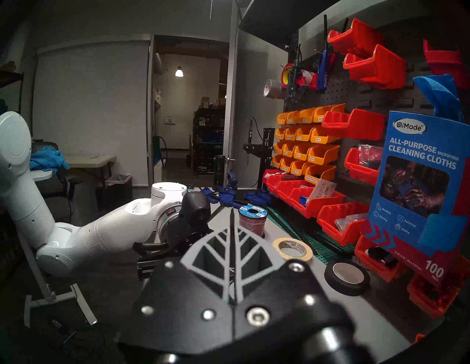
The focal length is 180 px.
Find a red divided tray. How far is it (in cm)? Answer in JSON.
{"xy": [361, 124], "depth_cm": 42.2}
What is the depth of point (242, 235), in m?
0.10
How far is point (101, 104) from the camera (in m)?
2.14
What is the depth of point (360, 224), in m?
0.39
